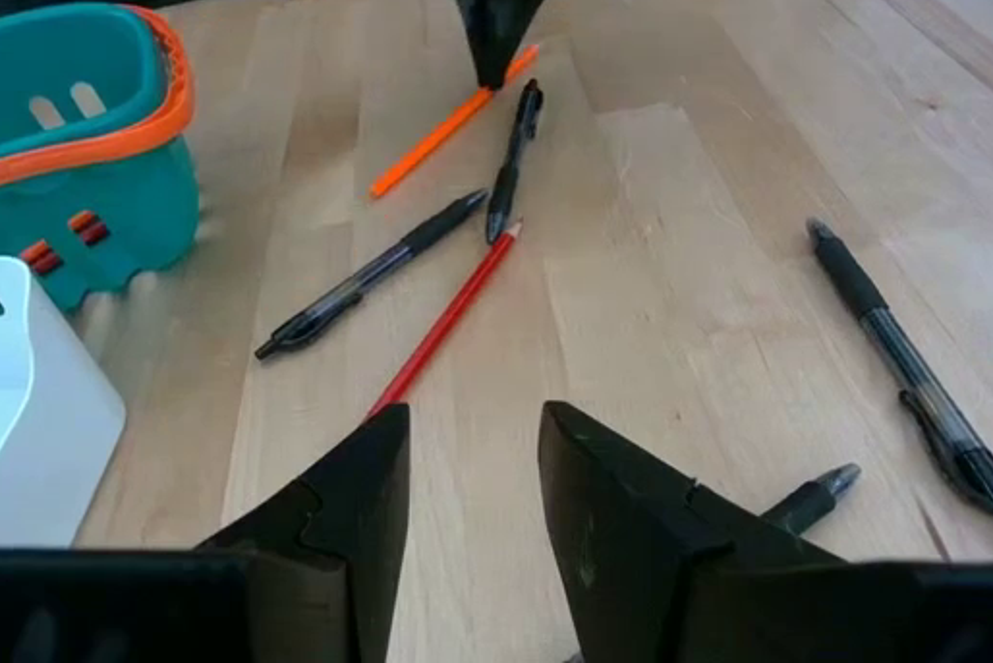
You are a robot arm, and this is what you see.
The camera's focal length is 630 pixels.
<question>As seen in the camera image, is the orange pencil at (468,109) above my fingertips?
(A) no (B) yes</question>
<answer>(B)</answer>
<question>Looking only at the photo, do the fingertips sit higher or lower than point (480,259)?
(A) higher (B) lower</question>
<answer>(B)</answer>
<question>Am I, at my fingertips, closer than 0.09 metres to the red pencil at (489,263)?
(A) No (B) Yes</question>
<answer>(A)</answer>
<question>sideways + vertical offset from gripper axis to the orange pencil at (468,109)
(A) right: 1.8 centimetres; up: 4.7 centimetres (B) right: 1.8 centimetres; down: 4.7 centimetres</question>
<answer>(A)</answer>
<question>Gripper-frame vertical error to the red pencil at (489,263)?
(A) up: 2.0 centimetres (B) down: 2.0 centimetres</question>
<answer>(B)</answer>
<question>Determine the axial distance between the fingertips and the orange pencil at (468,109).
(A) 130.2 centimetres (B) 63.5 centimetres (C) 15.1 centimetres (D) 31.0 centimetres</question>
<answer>(D)</answer>
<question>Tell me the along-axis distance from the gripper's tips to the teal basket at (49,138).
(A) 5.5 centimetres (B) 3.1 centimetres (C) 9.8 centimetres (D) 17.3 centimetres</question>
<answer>(D)</answer>
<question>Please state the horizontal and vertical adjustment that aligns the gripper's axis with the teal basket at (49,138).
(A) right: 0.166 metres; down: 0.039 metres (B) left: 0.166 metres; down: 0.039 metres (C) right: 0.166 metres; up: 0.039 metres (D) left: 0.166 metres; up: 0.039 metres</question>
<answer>(D)</answer>
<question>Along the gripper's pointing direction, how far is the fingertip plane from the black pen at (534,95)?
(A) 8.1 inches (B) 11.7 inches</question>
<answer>(B)</answer>
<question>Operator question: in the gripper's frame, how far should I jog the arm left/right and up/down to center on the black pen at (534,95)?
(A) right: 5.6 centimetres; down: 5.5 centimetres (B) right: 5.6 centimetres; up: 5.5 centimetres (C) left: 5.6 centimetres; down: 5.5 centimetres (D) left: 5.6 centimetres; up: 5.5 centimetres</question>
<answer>(B)</answer>
